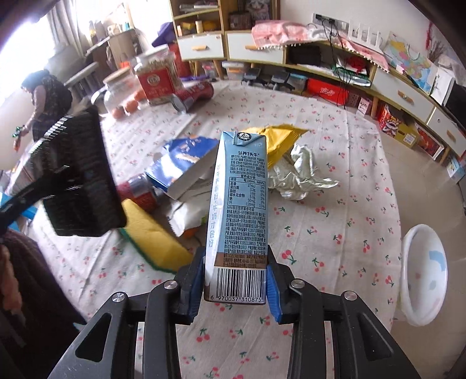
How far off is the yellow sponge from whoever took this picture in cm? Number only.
14.8
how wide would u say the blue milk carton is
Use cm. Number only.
3.4
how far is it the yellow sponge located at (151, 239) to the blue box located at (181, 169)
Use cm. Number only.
8.7
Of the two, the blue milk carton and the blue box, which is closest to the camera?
blue milk carton
